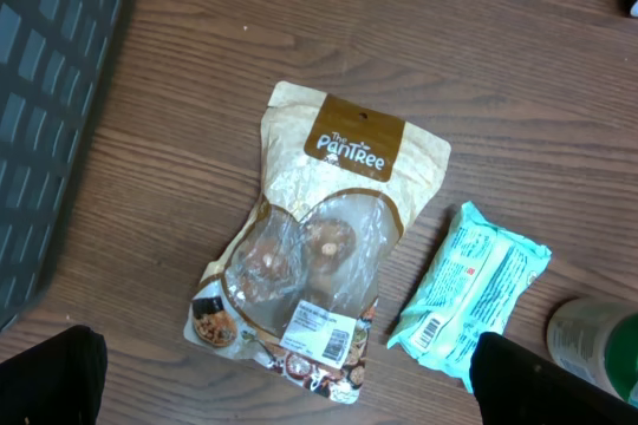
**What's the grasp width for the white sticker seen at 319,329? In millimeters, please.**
approximately 46 mm

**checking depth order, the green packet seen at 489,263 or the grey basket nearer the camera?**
the grey basket

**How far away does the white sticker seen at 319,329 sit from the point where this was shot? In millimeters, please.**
approximately 280 mm

